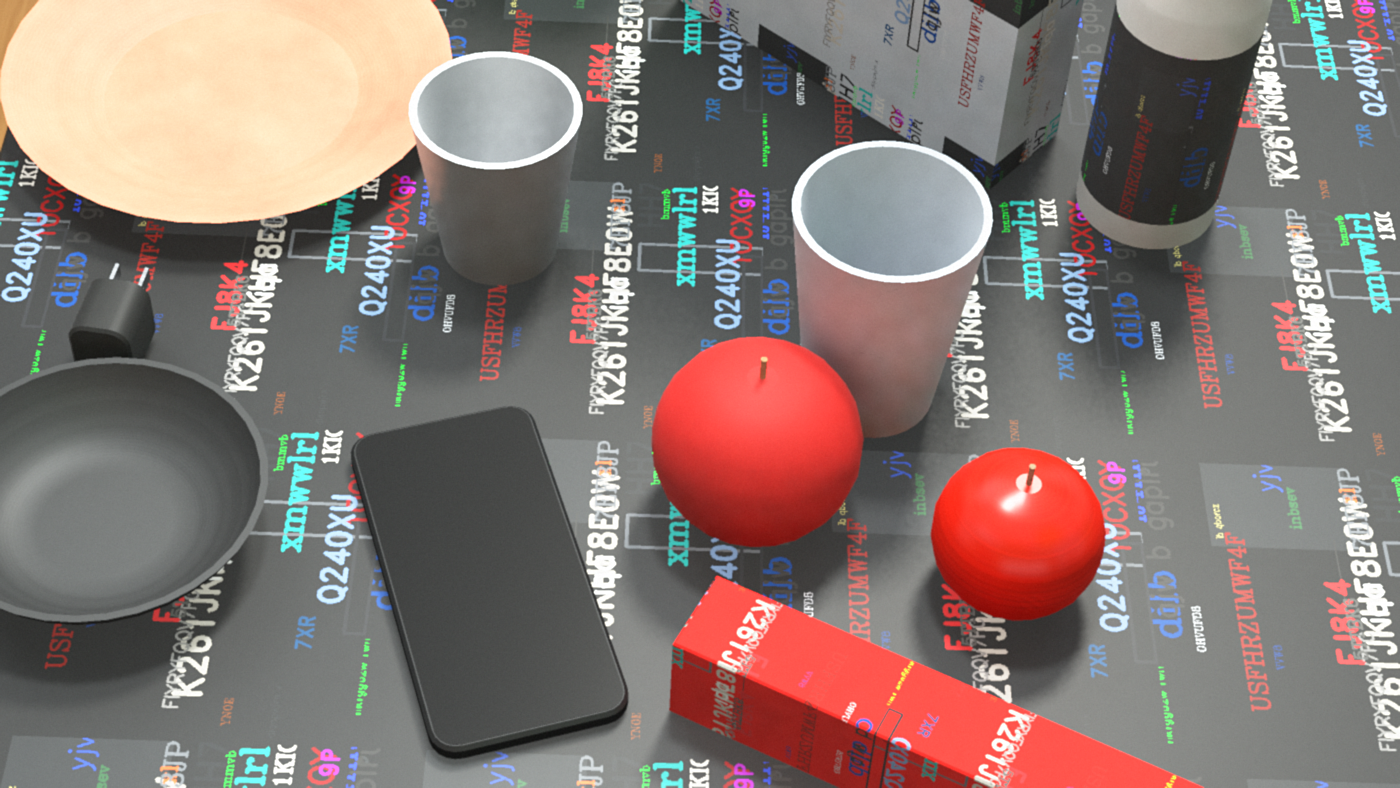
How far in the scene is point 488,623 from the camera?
37.24 inches

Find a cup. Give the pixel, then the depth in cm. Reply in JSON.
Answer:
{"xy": [886, 234], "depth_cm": 101.8}

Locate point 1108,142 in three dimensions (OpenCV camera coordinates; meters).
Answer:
(0.177, -0.109, 1.076)

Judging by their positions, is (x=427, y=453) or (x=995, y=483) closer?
(x=995, y=483)

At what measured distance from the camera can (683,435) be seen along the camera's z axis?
942mm

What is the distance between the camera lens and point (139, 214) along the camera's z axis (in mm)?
1065

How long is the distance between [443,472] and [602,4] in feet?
1.01

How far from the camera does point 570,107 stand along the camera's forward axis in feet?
3.42

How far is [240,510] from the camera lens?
0.97 metres

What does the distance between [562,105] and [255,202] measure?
14.4cm

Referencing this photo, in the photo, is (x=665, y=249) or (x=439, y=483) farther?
(x=665, y=249)

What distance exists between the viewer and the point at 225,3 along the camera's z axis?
3.875 feet

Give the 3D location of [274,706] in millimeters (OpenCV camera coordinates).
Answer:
(-159, 117, 927)

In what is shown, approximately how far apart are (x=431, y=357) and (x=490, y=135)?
0.344 ft

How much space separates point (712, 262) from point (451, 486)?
0.566 ft

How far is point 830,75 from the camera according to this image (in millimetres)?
1157

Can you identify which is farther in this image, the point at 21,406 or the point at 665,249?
the point at 665,249

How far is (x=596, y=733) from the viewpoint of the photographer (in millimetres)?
925

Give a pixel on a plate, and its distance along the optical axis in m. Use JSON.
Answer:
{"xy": [218, 99], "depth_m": 1.139}
